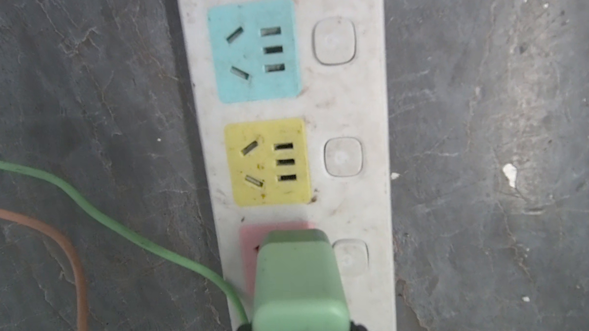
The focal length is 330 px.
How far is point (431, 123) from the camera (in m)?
0.155
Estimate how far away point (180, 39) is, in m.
0.158
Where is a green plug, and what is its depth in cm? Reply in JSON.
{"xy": [301, 323], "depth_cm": 8.2}
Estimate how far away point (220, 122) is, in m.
0.134
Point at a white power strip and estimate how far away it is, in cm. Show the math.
Pixel: (330, 89)
Edges: (198, 121), (386, 112)
Span in pixels = sqrt((386 - 198)**2 + (121 - 112)**2) = 188 px
Physical span ~ 7.6 cm
Depth = focal length * physical span / span in pixels = 330 * 7.6 / 188 = 13.3 cm
